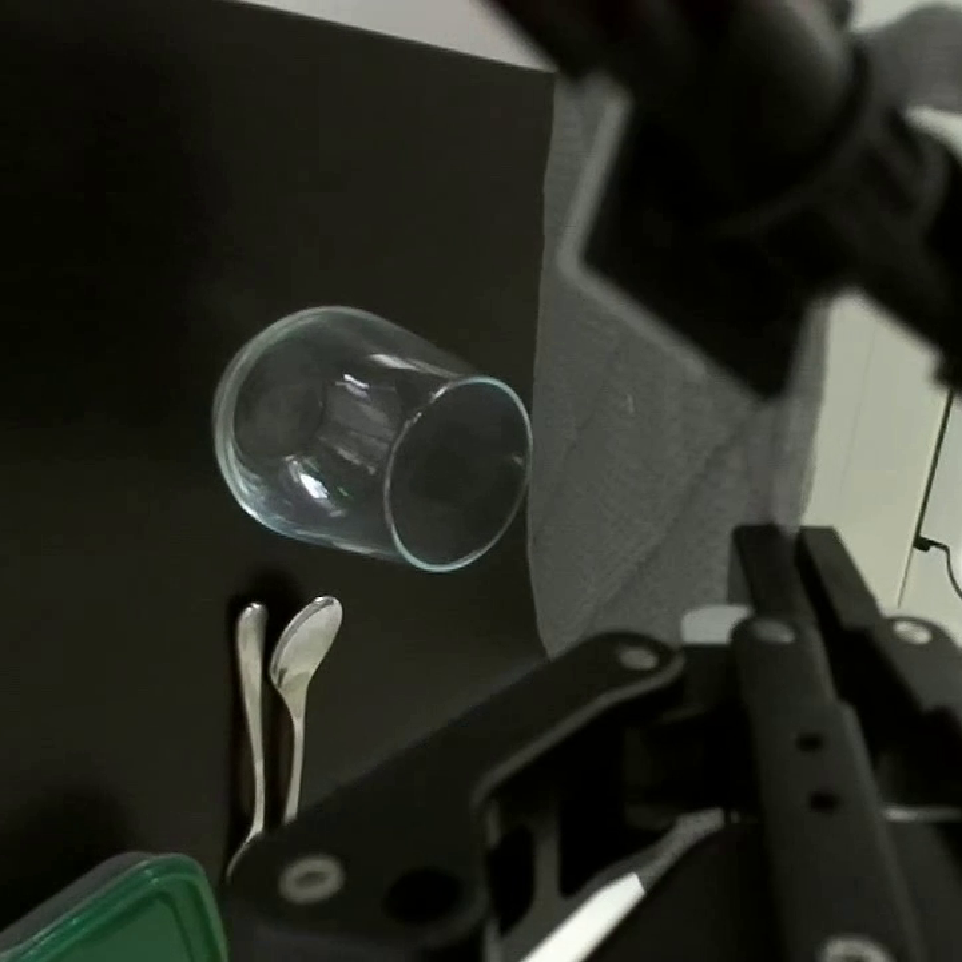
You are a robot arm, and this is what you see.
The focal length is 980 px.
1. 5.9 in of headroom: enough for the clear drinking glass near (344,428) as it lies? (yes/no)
Yes.
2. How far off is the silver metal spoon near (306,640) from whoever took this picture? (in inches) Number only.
16.9
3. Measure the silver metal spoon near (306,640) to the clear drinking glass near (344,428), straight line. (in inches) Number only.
4.0
